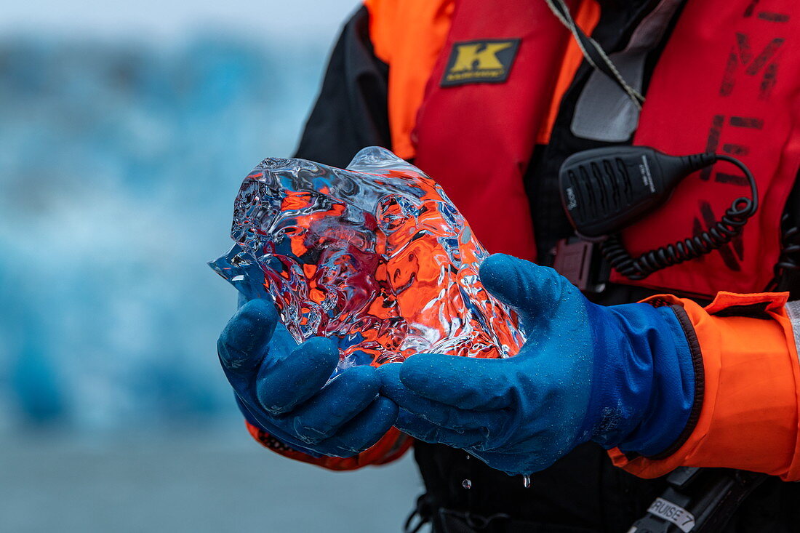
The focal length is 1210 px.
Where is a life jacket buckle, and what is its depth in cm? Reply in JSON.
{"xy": [581, 264], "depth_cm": 88.2}
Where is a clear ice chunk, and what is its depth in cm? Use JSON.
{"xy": [365, 259], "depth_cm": 78.7}
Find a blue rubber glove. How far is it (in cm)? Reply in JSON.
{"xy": [551, 379], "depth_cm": 70.7}
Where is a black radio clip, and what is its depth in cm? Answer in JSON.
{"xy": [630, 201], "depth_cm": 84.5}
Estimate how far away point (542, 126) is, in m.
0.923
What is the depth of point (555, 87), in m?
0.933
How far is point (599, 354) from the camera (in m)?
0.736
